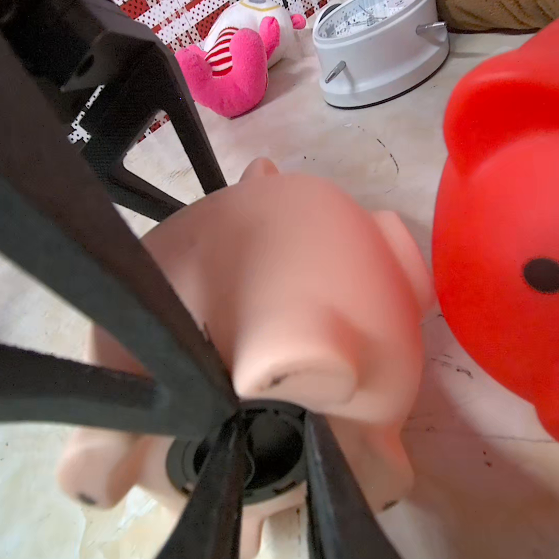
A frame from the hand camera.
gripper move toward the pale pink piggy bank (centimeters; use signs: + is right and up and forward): [0.6, 4.6, 1.0]
